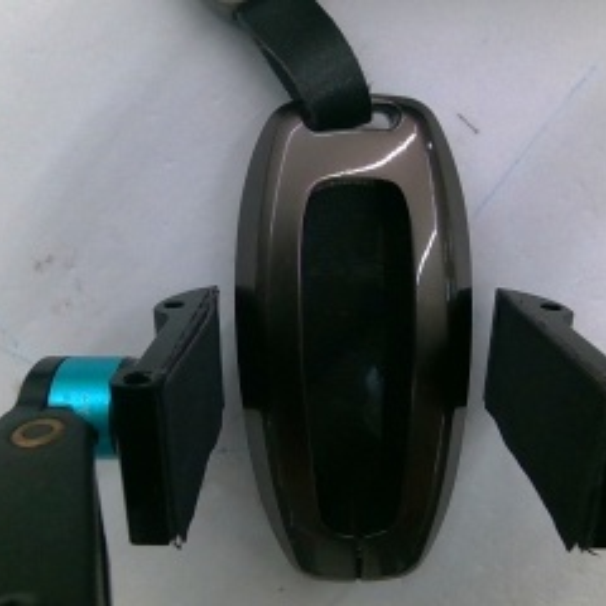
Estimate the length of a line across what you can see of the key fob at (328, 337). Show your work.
True span ≈ 3.9 cm
Edges: (238, 337), (468, 337)
Apparent span = 468 − 238 = 230 px
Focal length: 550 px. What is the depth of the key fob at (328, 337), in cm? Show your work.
Depth = focal length × true span ÷ apparent span = 550 × 3.9 ÷ 230 = 9.3 cm
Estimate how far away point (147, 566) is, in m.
0.117
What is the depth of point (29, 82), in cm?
10.3
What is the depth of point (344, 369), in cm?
9.4
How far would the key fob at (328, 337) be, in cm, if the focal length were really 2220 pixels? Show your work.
Depth = focal length × true span ÷ apparent span = 2220 × 3.9 ÷ 230 = 37.6 cm
